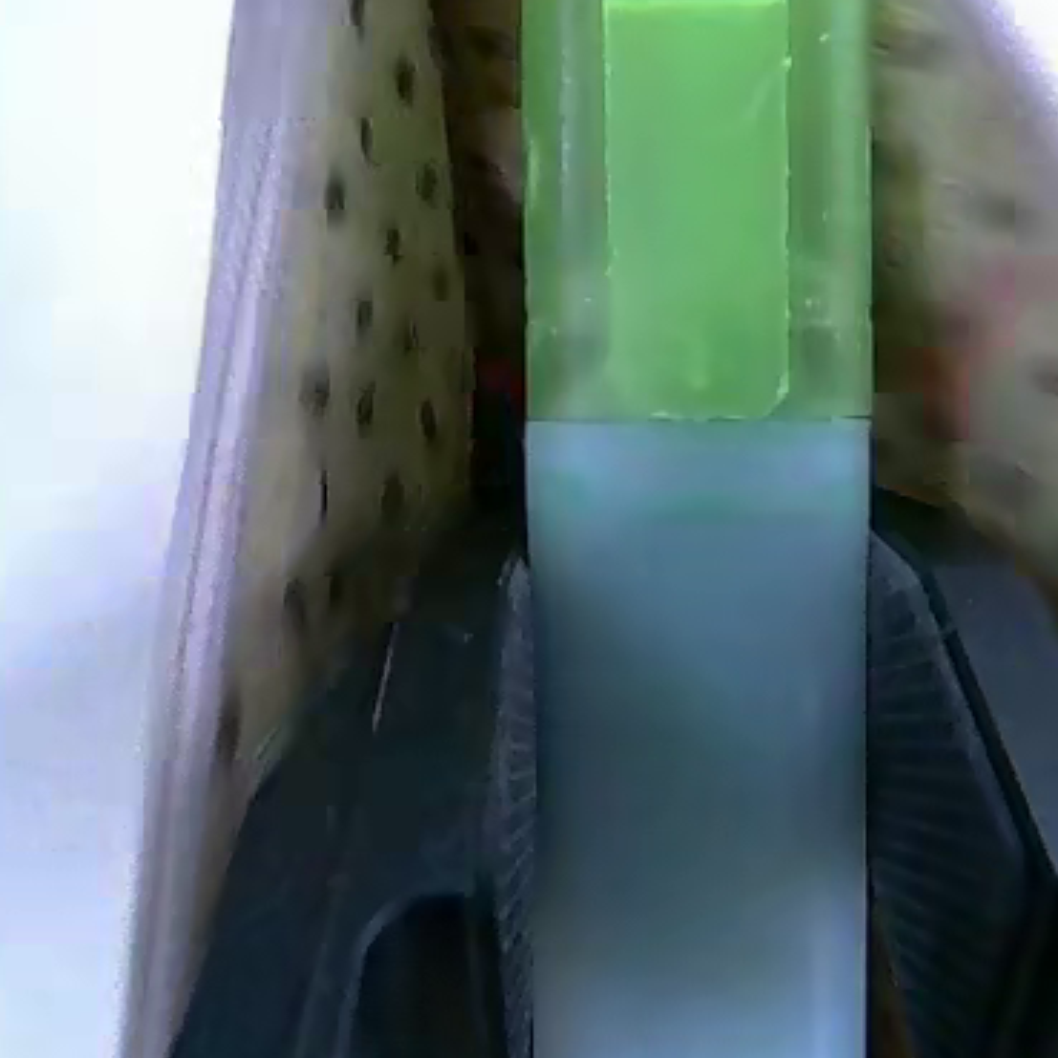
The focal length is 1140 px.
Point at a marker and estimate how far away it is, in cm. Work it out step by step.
Pixel: (695, 296)
Opposite edges: (529, 535), (864, 532)
Size in pixels = sqrt((864 - 529)^2 + (535 - 532)^2) = 335 px
Actual size: about 2.4 cm
Distance from the camera = focal length * actual size / size in pixels = 1140 * 2.4 / 335 = 8.2 cm
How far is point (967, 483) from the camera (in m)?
0.090
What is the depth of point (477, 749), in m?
0.064
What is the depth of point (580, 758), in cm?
8.3
